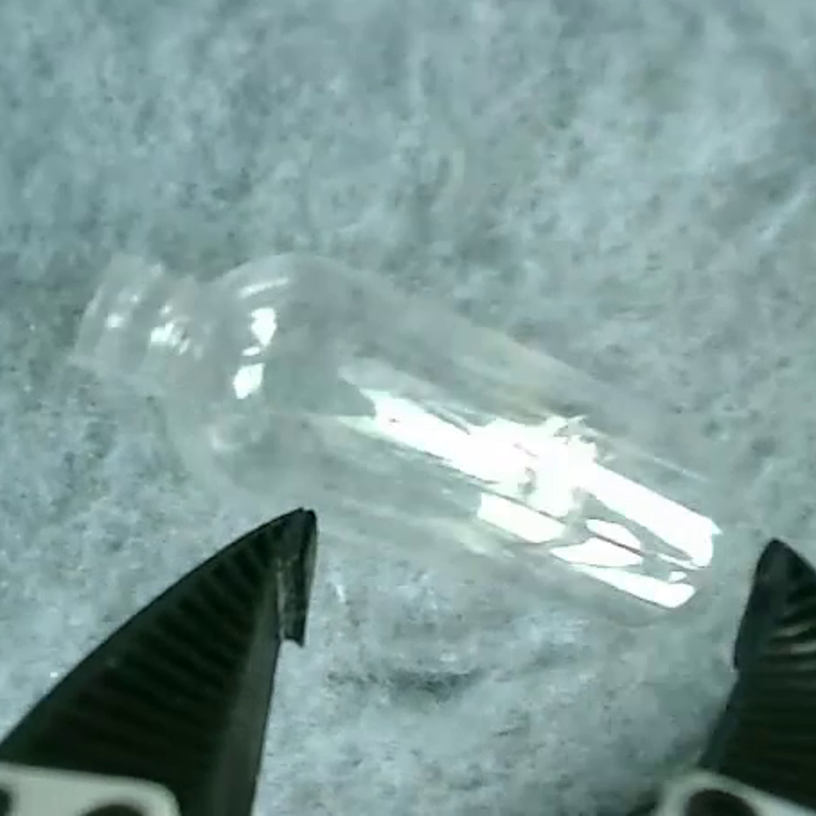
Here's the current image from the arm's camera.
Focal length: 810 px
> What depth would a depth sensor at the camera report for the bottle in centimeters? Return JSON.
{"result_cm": 16.5}
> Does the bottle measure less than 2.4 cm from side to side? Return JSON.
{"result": false}
